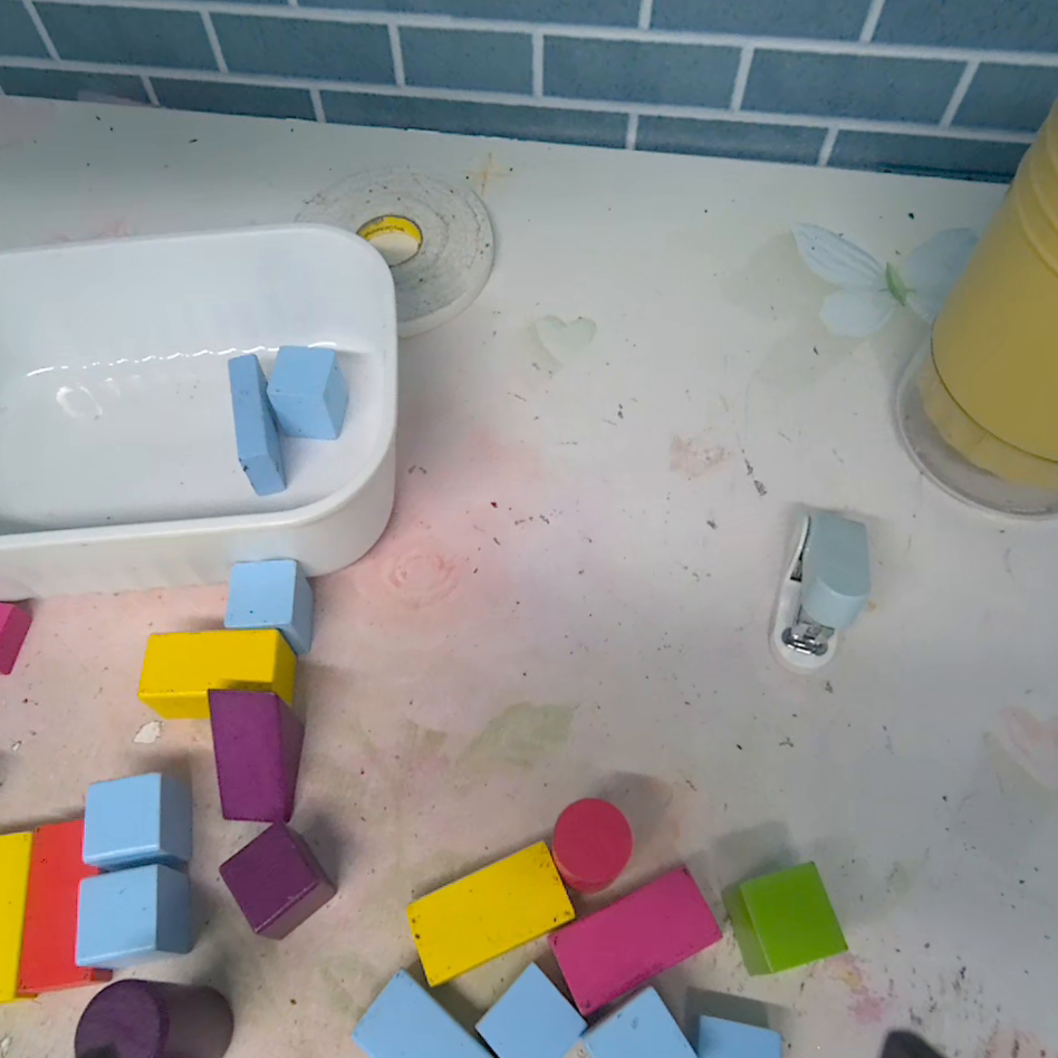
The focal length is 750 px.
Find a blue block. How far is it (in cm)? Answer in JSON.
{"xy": [409, 1036], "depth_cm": 27.4}
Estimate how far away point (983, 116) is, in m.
0.449
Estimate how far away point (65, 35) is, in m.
0.521
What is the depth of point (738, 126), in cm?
48.5
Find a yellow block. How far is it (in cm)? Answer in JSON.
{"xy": [506, 905], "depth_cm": 29.1}
